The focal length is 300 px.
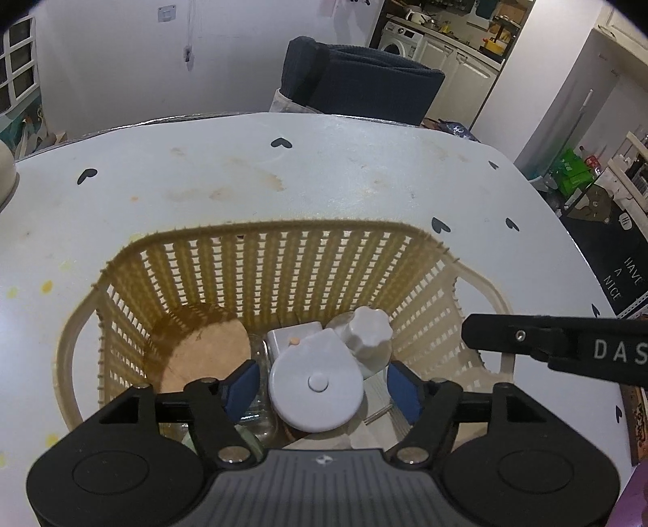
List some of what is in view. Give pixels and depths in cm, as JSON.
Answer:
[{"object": "slatted basket", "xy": [259, 259], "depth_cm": 15.9}, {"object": "round grey tape measure", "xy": [316, 383], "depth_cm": 15.5}]

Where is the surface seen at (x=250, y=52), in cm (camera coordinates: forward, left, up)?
(69.7, 22.7, 76.3)

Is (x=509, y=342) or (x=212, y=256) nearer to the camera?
(x=509, y=342)

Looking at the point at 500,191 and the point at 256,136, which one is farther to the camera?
the point at 500,191

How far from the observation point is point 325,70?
0.475 m

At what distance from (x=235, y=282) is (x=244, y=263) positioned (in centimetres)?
1.5

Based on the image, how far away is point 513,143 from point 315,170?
1.623 m

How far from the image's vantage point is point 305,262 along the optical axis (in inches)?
6.67

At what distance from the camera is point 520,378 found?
24.4 centimetres

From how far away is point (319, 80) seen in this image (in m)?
0.492

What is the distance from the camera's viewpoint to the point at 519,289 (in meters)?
0.310

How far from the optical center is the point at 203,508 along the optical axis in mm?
42

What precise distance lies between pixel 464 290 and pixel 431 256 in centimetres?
13.8

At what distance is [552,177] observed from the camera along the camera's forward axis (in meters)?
1.303

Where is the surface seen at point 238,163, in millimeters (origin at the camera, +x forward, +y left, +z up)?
(314, 97, 152)

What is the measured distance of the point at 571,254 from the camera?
0.402 metres

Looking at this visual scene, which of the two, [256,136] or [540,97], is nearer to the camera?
[256,136]

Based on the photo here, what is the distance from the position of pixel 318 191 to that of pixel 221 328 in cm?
20.4
